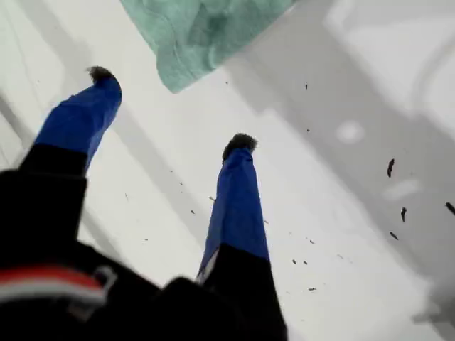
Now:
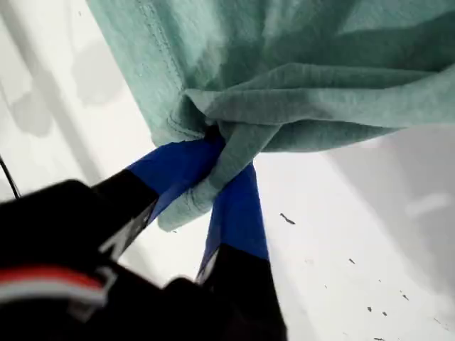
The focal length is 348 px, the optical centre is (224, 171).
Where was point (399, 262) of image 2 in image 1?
[296, 201]
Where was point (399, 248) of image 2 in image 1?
[291, 188]
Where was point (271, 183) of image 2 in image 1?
[195, 165]
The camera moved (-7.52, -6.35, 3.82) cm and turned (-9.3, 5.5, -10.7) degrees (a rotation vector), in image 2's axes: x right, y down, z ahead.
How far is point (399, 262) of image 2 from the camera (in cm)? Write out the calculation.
Same point in image 1: (296, 201)
Lens distortion: small
With the camera's turn undone = (296, 201) rotated by (9.3, -5.5, 10.7) degrees = (260, 154)
Disparity in x = 260 - 399 = -139 px
Pixels from centre = 260 - 224 = 36 px
Depth = (focal length · move right - pixels from centre · move ahead) / disparity = (348 · (-7.52) - 36 · 3.82) / (-139) = (-2616.96 - 137.52) / (-139) = -2754.48 / (-139) = 19.8 cm
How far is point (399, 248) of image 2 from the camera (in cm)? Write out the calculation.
Same point in image 1: (291, 188)
Lens distortion: small
With the camera's turn undone = (291, 188) rotated by (9.3, -5.5, 10.7) degrees = (258, 141)
Disparity in x = 258 - 399 = -141 px
Pixels from centre = 258 - 224 = 34 px
Depth = (focal length · move right - pixels from centre · move ahead) / disparity = (348 · (-7.52) - 34 · 3.82) / (-141) = (-2616.96 - 129.88) / (-141) = -2746.84 / (-141) = 19.5 cm
